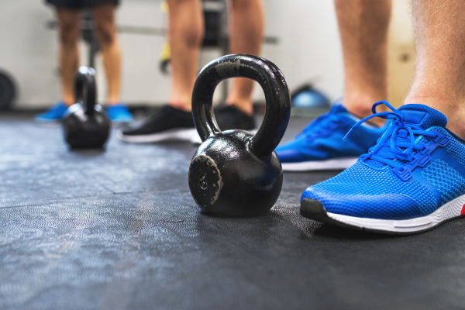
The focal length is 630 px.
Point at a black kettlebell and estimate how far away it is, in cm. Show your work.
Position in the image: (238, 152)
Opposite edges: (232, 215), (246, 56)
Span in the image = sqrt((246 - 232)^2 + (215 - 56)^2) = 160 px
Real span ≈ 19.1 cm
Distance from the camera = focal length * real span / span in the image = 630 * 19.1 / 160 = 75.2 cm
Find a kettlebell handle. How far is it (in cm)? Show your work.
Position in the image: (268, 87)
Opposite edges: (198, 76), (288, 119)
Span in the image = sqrt((288 - 198)^2 + (119 - 76)^2) = 100 px
Real span ≈ 11.7 cm
Distance from the camera = focal length * real span / span in the image = 630 * 11.7 / 100 = 73.7 cm
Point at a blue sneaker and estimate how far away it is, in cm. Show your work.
Position in the image: (328, 142)
Opposite edges: (279, 159), (387, 124)
Span in the image = sqrt((387 - 279)^2 + (159 - 124)^2) = 114 px
Real span ≈ 20.0 cm
Distance from the camera = focal length * real span / span in the image = 630 * 20.0 / 114 = 110.5 cm
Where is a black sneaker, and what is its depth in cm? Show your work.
Position in the image: (161, 127)
Opposite edges: (116, 136), (193, 121)
Span in the image = sqrt((193 - 116)^2 + (136 - 121)^2) = 78 px
Real span ≈ 19.8 cm
Distance from the camera = focal length * real span / span in the image = 630 * 19.8 / 78 = 159.9 cm
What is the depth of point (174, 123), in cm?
159.4
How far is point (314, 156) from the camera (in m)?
1.118
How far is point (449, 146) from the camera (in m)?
0.776
